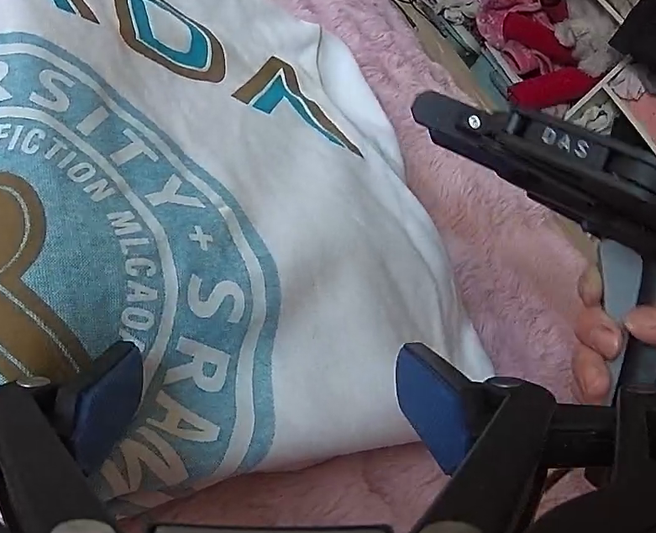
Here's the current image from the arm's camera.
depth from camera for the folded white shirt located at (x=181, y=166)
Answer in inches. 8.4 inches
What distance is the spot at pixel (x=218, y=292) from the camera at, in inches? 7.5 inches
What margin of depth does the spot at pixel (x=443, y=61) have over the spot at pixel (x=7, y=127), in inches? 36.9 inches
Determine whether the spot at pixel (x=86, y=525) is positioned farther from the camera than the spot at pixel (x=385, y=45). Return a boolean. false
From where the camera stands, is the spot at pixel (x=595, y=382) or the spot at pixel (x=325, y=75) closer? the spot at pixel (x=595, y=382)
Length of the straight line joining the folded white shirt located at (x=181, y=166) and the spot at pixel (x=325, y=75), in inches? 7.7 inches
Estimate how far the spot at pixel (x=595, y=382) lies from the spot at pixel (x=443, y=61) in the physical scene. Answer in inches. 36.9 inches
